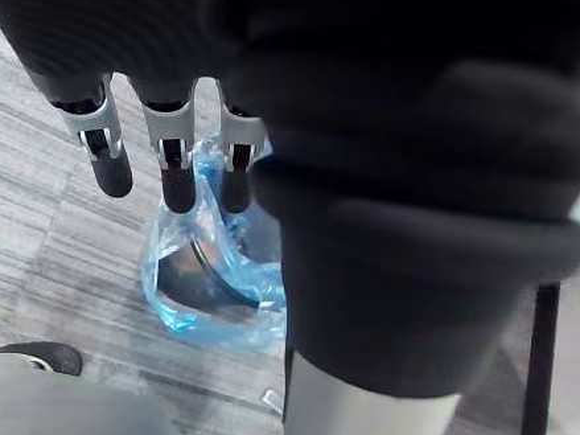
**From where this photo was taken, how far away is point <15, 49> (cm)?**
Roughly 8.0 cm.

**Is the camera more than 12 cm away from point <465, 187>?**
No.

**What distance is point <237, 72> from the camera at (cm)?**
I'd estimate 5.8 cm.

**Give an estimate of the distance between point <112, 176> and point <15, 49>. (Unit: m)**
About 0.092 m.

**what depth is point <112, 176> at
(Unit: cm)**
Depth: 16.8 cm.

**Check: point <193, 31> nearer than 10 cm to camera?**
Yes.

